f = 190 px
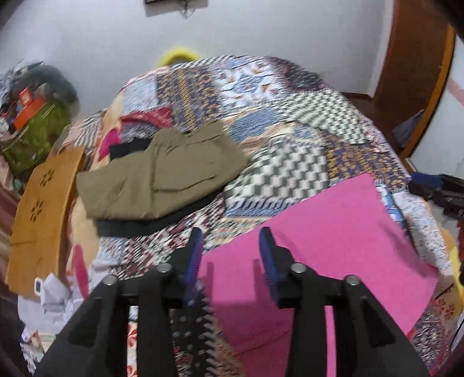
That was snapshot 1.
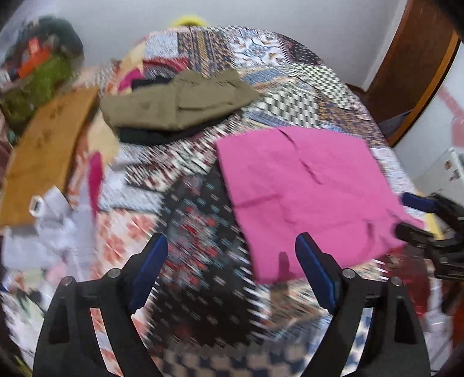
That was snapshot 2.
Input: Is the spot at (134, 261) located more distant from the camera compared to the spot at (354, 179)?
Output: nope
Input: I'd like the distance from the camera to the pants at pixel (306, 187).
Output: about 0.194 meters
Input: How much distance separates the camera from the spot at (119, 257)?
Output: about 0.209 meters
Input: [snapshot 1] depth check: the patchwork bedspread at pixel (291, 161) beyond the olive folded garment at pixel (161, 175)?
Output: nope
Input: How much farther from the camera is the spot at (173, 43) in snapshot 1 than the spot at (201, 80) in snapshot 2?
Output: 0.527 meters
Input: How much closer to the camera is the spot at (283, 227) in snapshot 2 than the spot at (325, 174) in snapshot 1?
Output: 0.130 meters
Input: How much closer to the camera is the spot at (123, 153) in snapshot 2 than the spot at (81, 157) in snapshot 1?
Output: 0.156 meters
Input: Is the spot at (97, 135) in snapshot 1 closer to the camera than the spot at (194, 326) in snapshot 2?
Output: nope
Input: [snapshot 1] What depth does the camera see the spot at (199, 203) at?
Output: about 0.314 meters
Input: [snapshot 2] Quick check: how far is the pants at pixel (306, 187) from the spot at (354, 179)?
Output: about 0.095 meters
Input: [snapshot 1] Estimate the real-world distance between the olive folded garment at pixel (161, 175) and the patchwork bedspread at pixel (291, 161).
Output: about 0.236 meters
